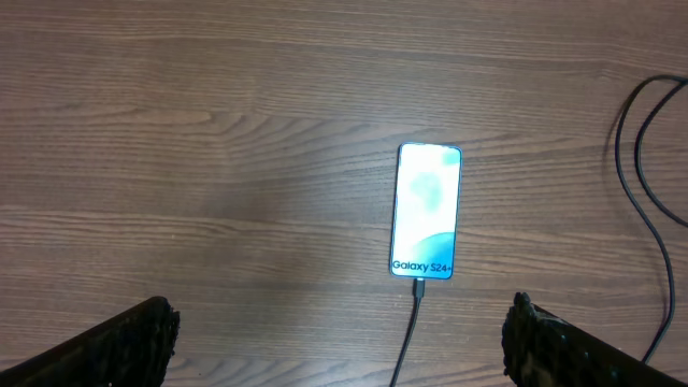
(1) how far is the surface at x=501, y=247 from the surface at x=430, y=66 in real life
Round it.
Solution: 0.24 metres
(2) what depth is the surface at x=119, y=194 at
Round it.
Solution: 0.40 metres
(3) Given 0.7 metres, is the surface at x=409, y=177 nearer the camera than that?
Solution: Yes
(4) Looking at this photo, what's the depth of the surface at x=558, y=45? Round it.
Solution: 0.44 metres
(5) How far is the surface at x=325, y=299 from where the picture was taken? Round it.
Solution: 0.41 metres
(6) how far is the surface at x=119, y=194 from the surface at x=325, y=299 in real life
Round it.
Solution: 0.26 metres
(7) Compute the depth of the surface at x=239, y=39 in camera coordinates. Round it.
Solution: 0.41 metres
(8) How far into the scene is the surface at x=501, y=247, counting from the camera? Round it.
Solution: 0.43 metres
